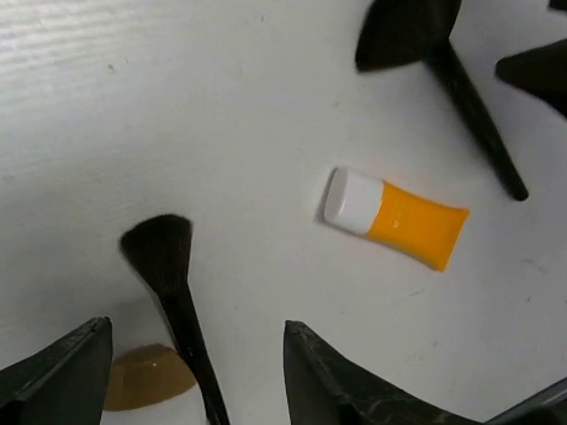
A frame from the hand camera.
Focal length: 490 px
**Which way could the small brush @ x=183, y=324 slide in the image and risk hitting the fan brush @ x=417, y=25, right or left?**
right

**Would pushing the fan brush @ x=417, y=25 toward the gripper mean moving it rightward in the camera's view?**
no

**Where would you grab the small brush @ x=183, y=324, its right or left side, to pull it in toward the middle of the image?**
right

